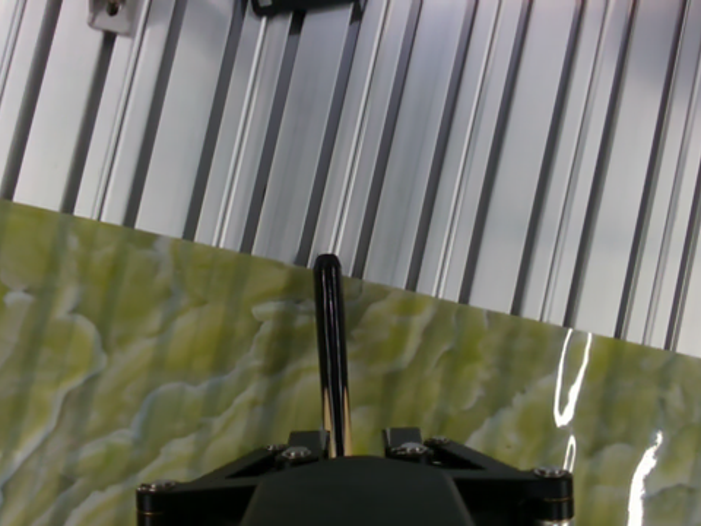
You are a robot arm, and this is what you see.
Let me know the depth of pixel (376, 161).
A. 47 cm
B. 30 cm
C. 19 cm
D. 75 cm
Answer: A
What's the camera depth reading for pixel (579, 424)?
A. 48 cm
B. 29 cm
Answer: A
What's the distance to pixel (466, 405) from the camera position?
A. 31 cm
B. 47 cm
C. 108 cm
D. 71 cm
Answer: B
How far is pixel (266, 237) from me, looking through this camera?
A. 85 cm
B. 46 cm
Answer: B
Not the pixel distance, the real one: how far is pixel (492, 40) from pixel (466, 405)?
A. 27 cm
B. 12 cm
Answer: A
